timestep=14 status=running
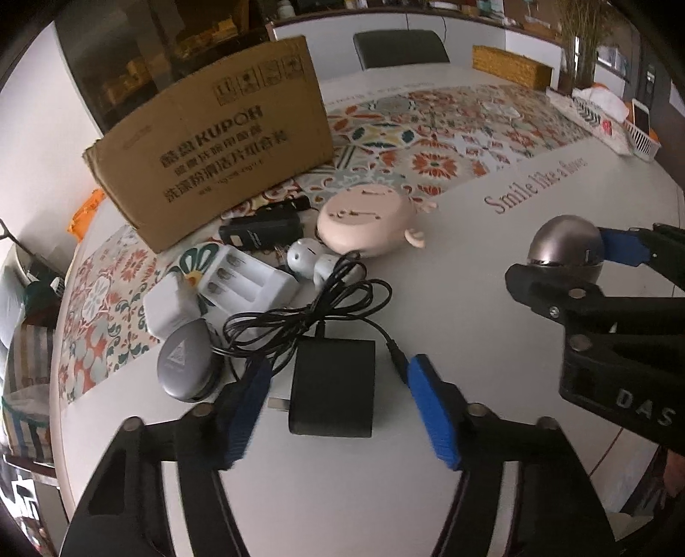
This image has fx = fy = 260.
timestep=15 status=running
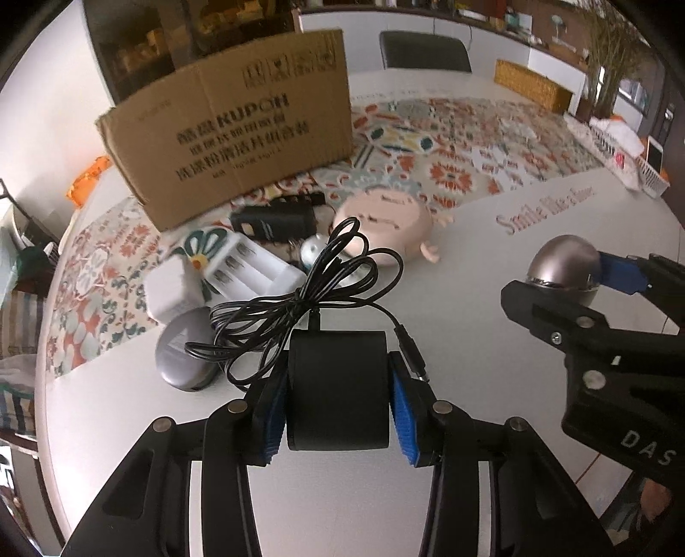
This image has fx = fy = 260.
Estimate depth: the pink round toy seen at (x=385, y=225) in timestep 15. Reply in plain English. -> It's about 6.6 inches away.
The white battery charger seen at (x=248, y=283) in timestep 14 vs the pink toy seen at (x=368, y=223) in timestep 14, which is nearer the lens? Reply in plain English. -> The pink toy is closer to the camera.
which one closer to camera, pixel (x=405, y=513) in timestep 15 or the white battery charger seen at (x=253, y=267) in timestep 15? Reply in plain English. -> Pixel (x=405, y=513) in timestep 15, by the look of it.
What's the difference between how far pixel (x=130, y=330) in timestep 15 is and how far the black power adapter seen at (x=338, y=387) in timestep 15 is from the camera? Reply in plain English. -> by 3.3 inches
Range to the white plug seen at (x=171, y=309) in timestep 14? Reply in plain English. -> Roughly 6.7 inches from the viewpoint.
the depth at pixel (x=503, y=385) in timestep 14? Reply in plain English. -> Around 5.2 inches.
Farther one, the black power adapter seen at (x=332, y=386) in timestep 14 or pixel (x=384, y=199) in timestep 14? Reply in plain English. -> Farther: pixel (x=384, y=199) in timestep 14
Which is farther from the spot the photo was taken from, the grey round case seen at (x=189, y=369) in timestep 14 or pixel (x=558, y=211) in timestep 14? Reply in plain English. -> Farther: pixel (x=558, y=211) in timestep 14
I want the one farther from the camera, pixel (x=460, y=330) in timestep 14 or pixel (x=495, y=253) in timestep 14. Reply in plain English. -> The farther one is pixel (x=495, y=253) in timestep 14.
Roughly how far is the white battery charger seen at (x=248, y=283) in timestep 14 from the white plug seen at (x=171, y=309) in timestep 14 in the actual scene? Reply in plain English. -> Around 2.5 inches.
